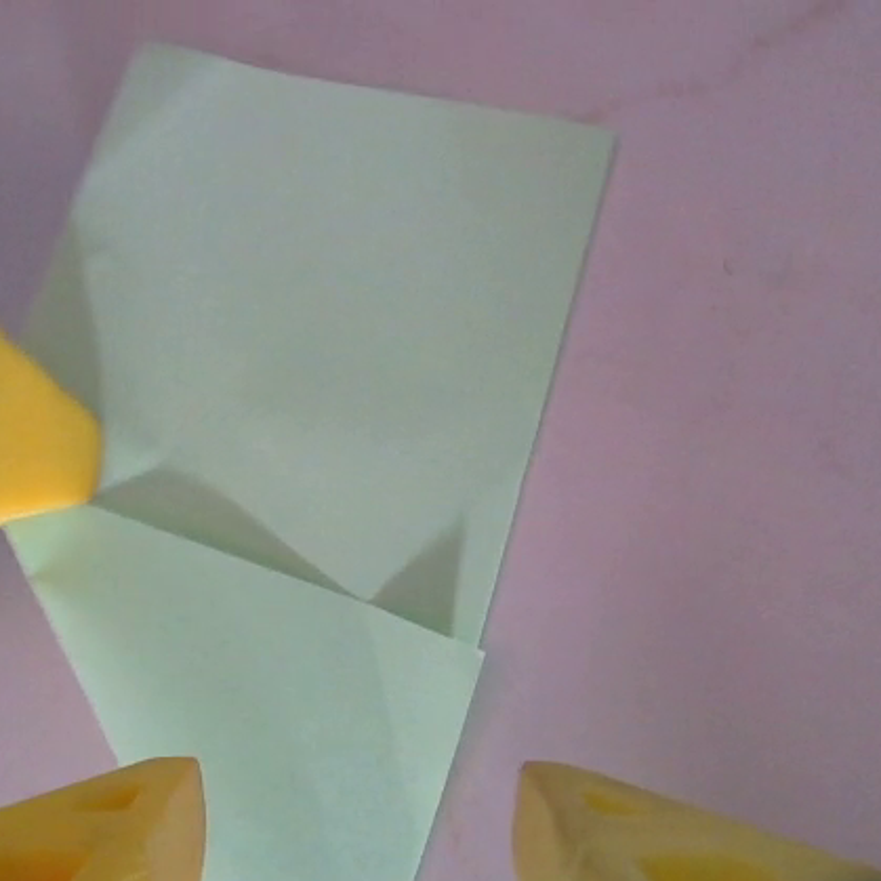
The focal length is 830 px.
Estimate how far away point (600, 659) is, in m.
0.15
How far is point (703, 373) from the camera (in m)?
0.15
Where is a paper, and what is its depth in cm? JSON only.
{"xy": [303, 303], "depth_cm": 17.4}
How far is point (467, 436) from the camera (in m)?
0.16
